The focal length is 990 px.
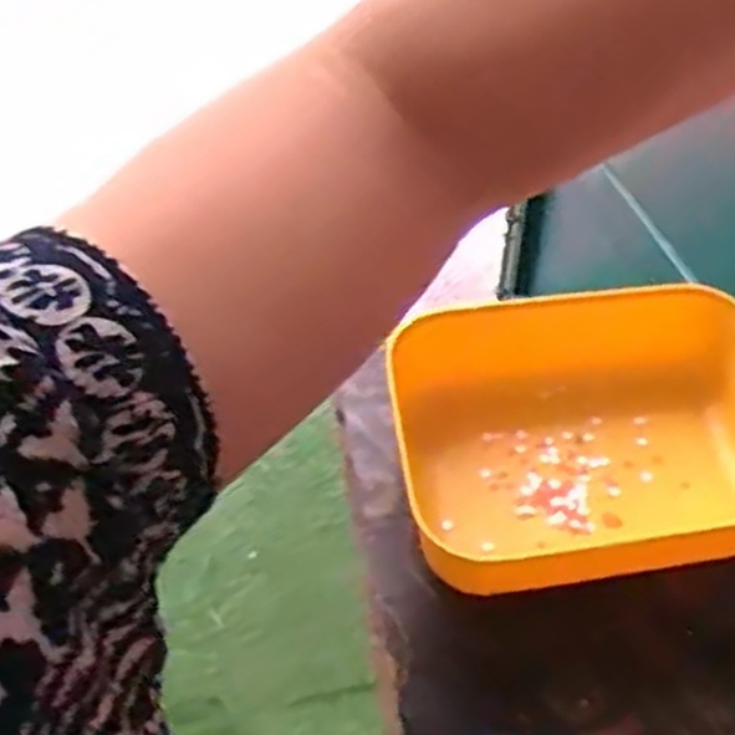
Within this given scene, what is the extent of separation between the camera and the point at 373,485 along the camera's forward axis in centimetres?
50.2

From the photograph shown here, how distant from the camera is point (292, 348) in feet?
0.925

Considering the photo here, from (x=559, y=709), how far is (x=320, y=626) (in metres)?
0.897

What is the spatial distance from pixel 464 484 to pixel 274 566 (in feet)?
2.904

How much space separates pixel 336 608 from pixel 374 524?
84.7cm

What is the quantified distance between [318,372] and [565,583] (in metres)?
0.217

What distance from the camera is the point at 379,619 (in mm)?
463

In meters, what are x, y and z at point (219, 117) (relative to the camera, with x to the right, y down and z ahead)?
(-0.042, -0.073, 0.294)

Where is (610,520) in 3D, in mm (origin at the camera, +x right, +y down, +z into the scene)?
(120, 76, 479)

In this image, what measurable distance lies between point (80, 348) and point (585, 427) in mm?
335

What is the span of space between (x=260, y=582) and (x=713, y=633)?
0.941 m

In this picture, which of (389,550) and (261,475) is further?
(261,475)

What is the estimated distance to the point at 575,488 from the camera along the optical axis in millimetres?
493

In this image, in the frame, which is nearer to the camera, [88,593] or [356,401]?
[88,593]

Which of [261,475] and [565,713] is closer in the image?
[565,713]

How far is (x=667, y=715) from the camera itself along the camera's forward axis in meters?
0.426

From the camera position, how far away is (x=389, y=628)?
0.459 metres

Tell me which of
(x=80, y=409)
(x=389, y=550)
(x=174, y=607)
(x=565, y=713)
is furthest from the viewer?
(x=174, y=607)

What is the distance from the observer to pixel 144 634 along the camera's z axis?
252mm

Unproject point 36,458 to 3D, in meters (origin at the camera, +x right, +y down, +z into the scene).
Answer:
(-0.070, 0.020, 0.223)

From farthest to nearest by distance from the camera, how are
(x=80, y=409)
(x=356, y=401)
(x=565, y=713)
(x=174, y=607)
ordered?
1. (x=174, y=607)
2. (x=356, y=401)
3. (x=565, y=713)
4. (x=80, y=409)

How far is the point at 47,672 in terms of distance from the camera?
0.224 meters

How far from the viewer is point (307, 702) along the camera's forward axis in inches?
48.99
